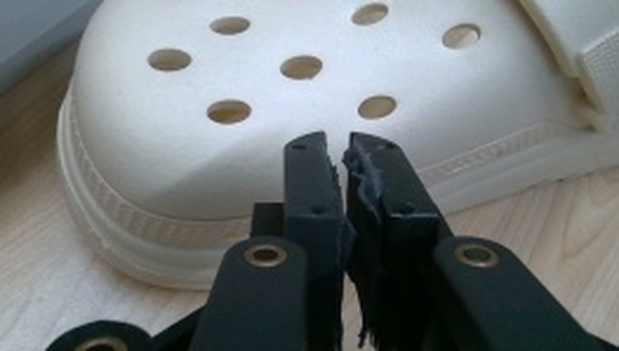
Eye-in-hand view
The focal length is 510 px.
> Let me know the depth of the surface at (x=24, y=161).
a: 0.340 m
b: 0.165 m
b: 0.165 m
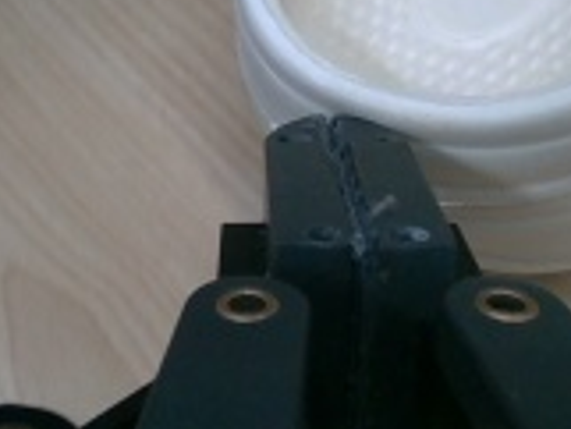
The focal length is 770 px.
> Let me know the depth of the surface at (x=558, y=168).
a: 0.103 m
b: 0.064 m
a: 0.103 m
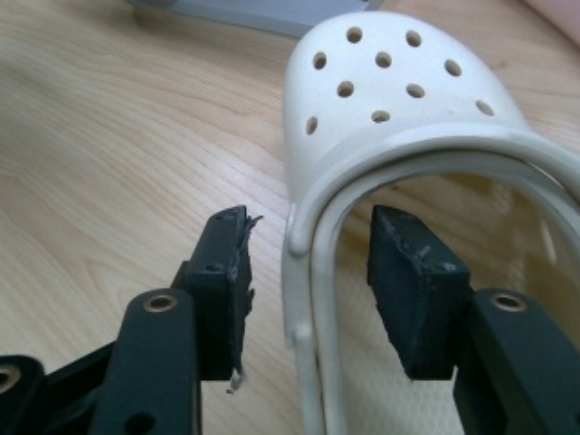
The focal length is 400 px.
> Let me know the depth of the surface at (x=477, y=135).
a: 0.153 m
b: 0.084 m
b: 0.084 m
